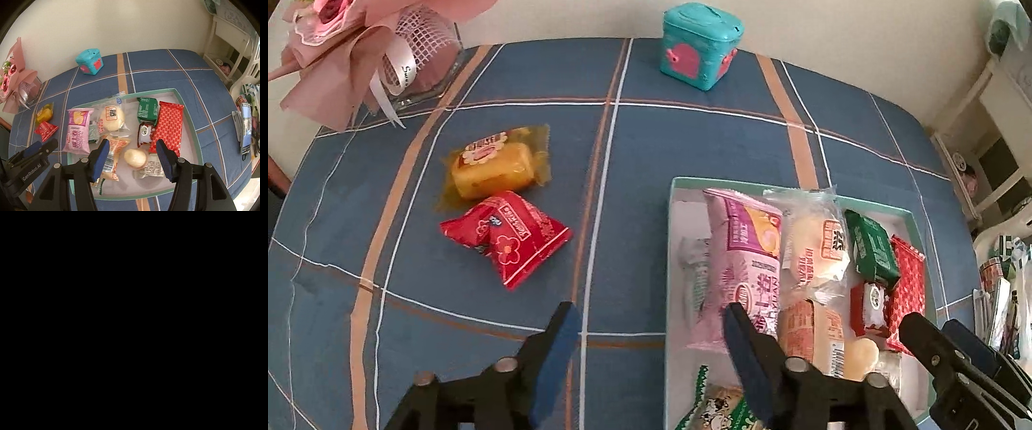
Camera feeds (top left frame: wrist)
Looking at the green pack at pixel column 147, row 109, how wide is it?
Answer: about 4.4 centimeters
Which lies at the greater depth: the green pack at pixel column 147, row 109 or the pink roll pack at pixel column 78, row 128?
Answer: the green pack
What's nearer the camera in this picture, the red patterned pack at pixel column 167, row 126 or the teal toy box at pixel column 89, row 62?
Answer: the red patterned pack
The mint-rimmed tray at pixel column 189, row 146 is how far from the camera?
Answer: about 19.7 centimeters
